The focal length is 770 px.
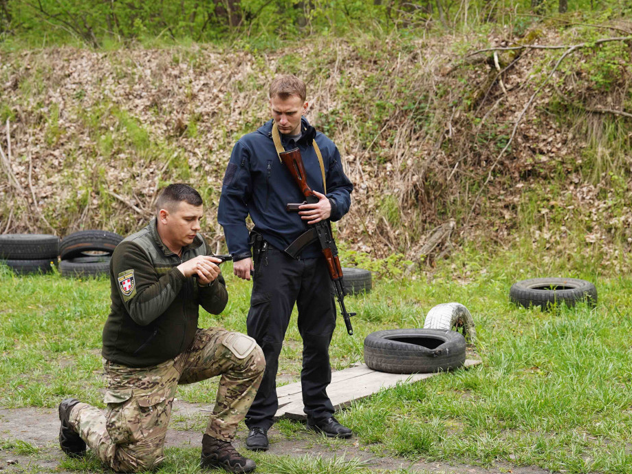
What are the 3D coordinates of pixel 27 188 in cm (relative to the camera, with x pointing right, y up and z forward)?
(-518, 86, 1412)

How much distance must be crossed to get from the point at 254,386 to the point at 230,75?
435 inches

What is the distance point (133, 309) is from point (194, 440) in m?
1.32

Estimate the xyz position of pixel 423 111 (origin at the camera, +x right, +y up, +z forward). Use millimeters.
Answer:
(1720, 2014, 12325)

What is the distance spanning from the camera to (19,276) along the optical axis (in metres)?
11.2

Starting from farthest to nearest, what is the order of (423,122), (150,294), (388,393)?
(423,122), (388,393), (150,294)

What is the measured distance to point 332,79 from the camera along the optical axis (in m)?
13.7

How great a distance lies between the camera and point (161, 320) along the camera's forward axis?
4.19 meters

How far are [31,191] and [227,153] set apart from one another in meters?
3.61

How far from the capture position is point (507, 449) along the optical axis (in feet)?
14.6

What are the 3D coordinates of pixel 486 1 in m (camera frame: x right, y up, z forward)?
(3.22, 4.43, 14.48)

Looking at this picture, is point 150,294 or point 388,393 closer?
point 150,294

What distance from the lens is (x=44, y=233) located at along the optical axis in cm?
1377

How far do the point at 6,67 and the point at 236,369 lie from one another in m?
13.6

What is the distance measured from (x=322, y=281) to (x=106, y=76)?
39.1 ft

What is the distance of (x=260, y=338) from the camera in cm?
472

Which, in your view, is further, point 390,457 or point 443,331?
point 443,331

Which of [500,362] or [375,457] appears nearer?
[375,457]

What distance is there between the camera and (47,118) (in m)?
15.1

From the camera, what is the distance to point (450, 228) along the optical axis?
453 inches

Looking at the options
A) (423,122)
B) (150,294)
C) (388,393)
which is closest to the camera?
(150,294)

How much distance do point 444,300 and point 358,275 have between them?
1.13m

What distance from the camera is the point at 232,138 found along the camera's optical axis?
13686 mm
